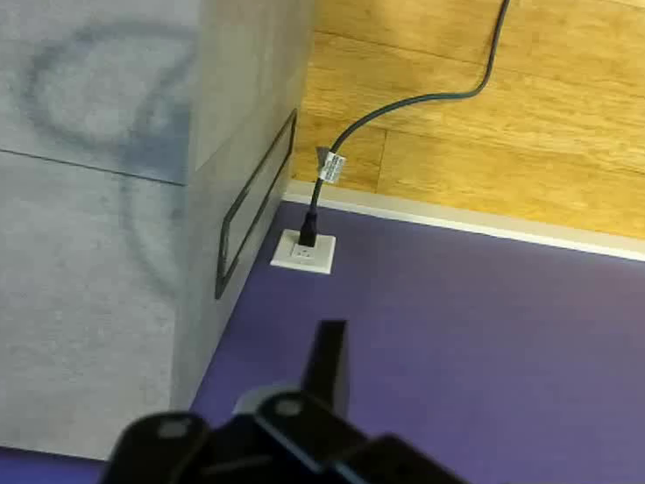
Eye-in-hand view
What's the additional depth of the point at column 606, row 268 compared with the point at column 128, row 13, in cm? Estimated 67.8 cm.
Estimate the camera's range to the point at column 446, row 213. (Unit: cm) Around 113.7 cm.
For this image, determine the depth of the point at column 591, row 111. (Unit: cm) I'd say 109.0 cm.
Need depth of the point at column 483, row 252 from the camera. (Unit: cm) It's 102.1 cm away.
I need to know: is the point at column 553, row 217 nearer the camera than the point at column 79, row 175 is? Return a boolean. false
